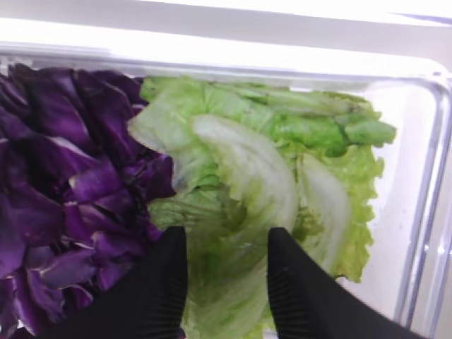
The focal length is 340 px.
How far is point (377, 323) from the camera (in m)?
0.066
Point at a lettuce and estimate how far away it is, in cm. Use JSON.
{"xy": [260, 191], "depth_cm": 12.1}
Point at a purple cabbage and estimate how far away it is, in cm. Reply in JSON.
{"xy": [68, 191], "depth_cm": 14.3}
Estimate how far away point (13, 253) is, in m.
0.149
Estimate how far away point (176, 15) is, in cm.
13.1
